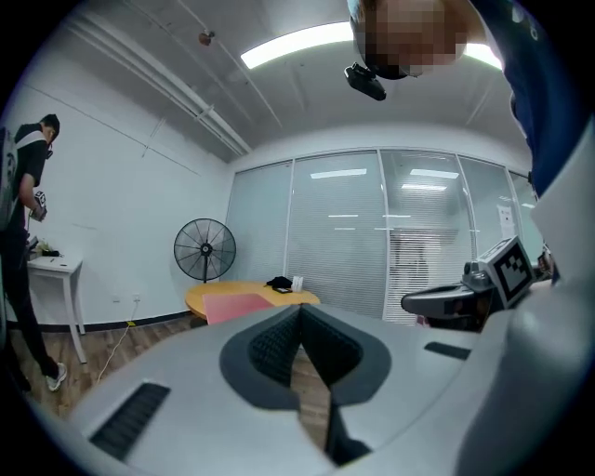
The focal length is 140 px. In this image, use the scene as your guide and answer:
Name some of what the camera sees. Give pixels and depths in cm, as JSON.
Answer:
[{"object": "table", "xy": [208, 288], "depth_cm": 91.8}]

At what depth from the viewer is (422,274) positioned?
1055 mm

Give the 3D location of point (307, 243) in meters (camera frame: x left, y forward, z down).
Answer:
(-0.104, 1.498, 0.045)

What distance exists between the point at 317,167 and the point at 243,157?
1.336 m

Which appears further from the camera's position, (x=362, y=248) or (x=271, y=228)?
(x=271, y=228)

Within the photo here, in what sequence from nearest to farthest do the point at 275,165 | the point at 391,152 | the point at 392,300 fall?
1. the point at 392,300
2. the point at 391,152
3. the point at 275,165

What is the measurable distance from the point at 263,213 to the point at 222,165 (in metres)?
1.296

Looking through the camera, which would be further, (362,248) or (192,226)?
(192,226)

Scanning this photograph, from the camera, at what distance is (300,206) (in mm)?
1587

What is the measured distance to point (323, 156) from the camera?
1.589m

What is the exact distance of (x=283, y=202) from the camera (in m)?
1.677

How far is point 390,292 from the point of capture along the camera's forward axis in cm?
113.7

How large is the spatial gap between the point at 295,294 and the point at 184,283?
1535mm

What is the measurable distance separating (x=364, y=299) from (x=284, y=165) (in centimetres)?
187.3

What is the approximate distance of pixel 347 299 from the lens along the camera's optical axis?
4.175 feet

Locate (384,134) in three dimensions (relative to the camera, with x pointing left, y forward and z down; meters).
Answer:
(-1.094, 1.356, -1.322)

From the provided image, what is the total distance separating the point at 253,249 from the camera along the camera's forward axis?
172.3cm

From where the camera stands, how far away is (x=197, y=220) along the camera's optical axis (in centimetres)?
152.1
